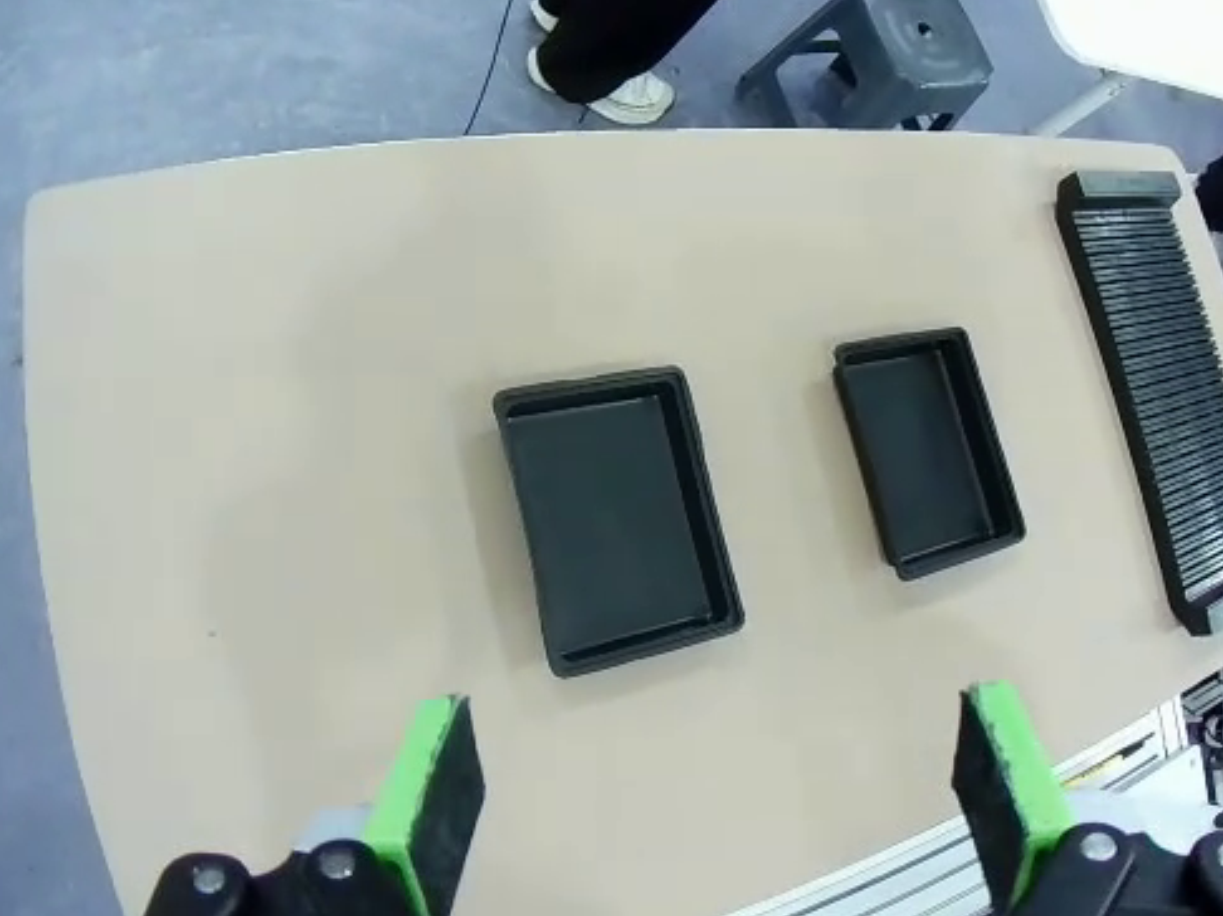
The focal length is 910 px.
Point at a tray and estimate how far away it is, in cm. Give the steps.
Location: (607, 466)
Endpoints: (583, 382), (650, 656)
Size in pixels = √((650 − 583)² + (656 − 382)²) = 282 px
True size ≈ 18.9 cm
Distance = focal length × true size ÷ size in pixels = 910 × 18.9 ÷ 282 = 61.0 cm
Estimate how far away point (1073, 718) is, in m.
0.747
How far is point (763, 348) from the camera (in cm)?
69.9
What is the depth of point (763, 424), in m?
0.685
